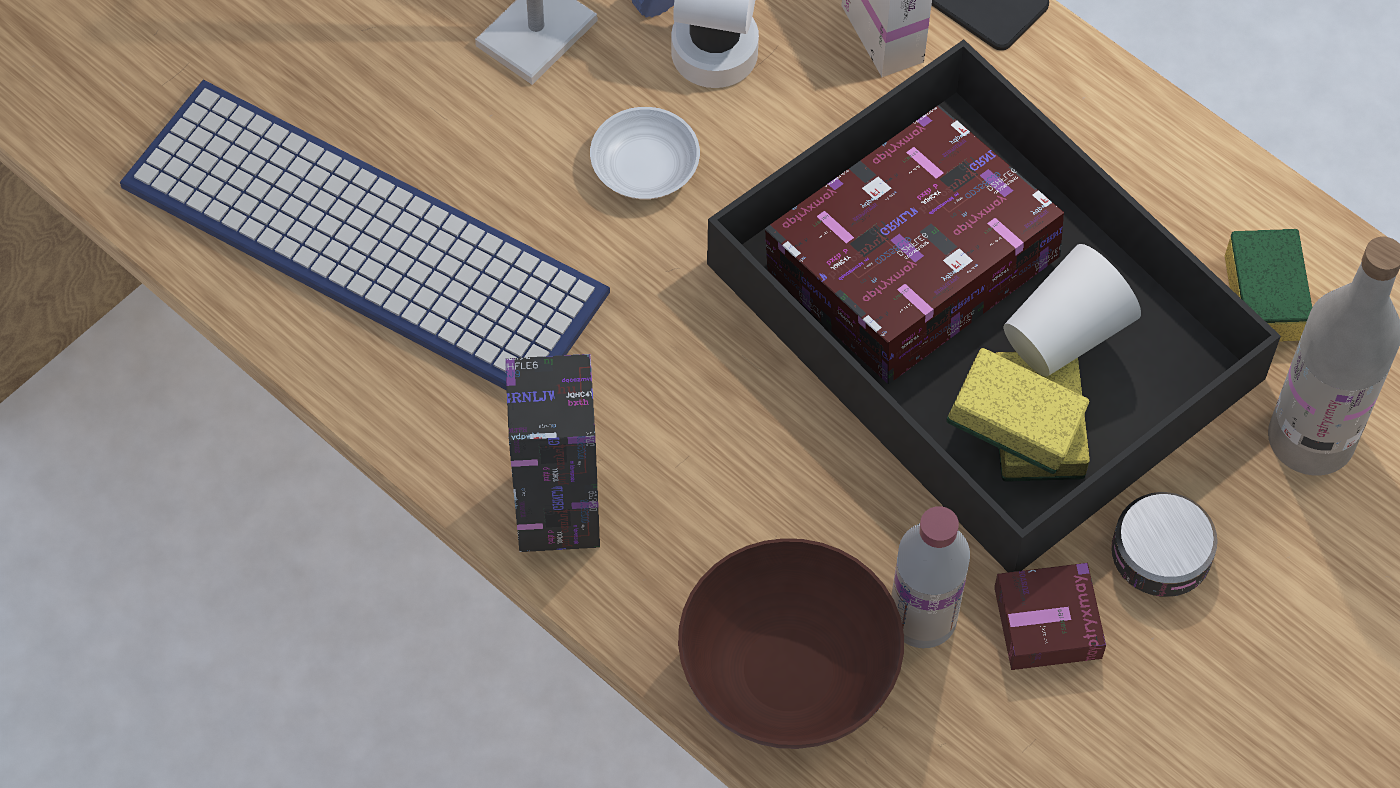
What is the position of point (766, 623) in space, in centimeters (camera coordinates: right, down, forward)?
(5.5, 19.1, 250.3)

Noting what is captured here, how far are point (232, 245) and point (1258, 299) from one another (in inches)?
35.59

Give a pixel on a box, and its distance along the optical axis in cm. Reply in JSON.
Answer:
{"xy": [1049, 616], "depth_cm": 248.4}

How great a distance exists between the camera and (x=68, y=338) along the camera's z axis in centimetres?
361.6

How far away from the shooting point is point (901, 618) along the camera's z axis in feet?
8.107

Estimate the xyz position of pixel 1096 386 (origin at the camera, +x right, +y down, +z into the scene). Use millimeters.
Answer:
(344, -7, 2619)

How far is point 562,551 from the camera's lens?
8.333 ft

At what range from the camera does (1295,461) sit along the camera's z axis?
257.2cm

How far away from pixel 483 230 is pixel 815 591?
0.456 m

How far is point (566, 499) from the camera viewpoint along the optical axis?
2.459 meters

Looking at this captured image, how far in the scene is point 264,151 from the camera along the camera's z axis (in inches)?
106.77

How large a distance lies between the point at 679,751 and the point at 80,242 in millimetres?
912

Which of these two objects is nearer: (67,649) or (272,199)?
(272,199)

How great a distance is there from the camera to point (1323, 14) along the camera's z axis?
3.884 meters

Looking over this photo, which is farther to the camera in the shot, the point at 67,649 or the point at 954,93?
the point at 67,649

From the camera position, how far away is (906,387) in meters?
2.617

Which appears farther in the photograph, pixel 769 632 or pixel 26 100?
pixel 26 100

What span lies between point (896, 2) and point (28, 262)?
1.225 meters
